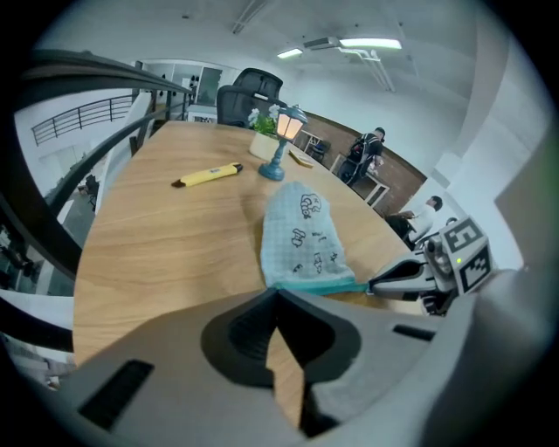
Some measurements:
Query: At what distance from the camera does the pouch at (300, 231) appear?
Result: The z-distance from the camera to the pouch at (300, 231) is 186 mm.
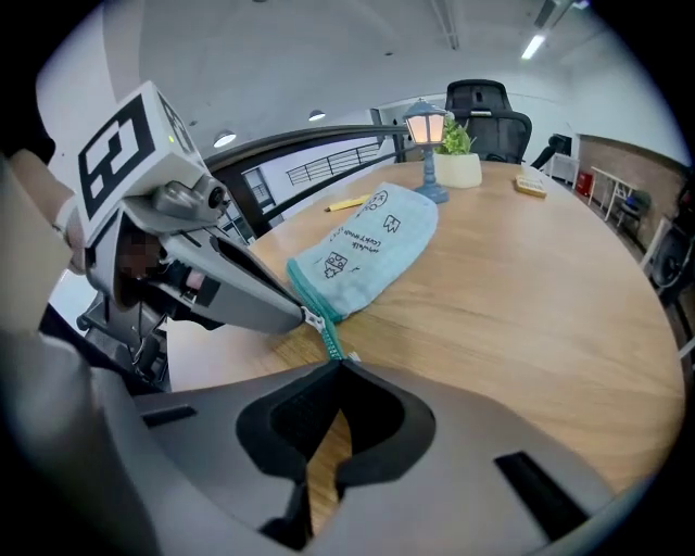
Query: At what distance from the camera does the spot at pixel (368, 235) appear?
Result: The z-distance from the camera to the spot at pixel (368, 235) is 167 mm.
